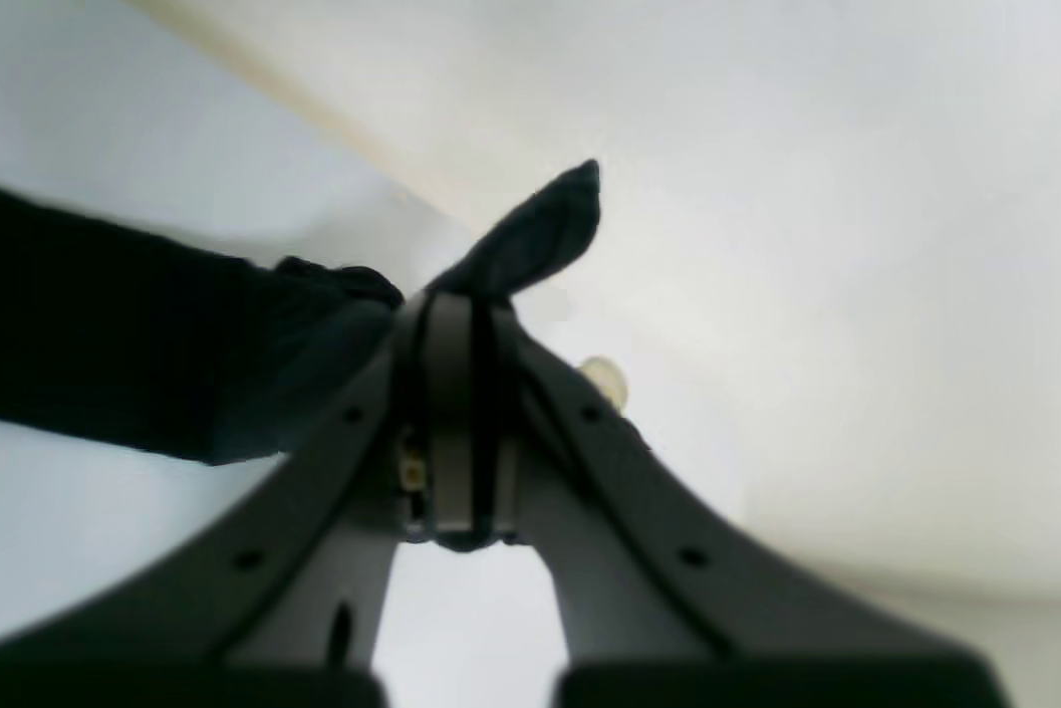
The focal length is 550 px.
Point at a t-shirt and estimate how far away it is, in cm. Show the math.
Pixel: (79, 311)
Endpoints: (60, 432), (115, 224)
Size in the image = √((115 - 60)² + (432 - 224)²) = 215 px
Real size ≈ 16.1 cm
Depth = focal length × real size / size in the image = 550 × 16.1 / 215 = 41.2 cm
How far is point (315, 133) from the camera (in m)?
0.533
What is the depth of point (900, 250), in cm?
50.9
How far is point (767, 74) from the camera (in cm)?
42.2
